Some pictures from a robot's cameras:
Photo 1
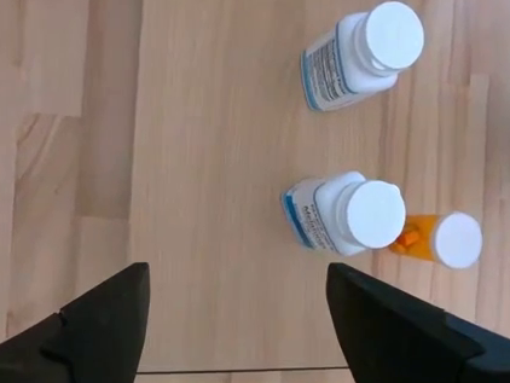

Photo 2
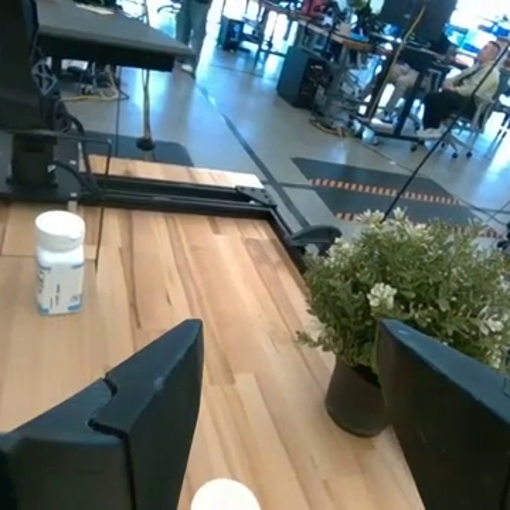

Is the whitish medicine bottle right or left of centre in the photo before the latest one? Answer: right
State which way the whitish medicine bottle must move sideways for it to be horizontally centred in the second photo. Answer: right
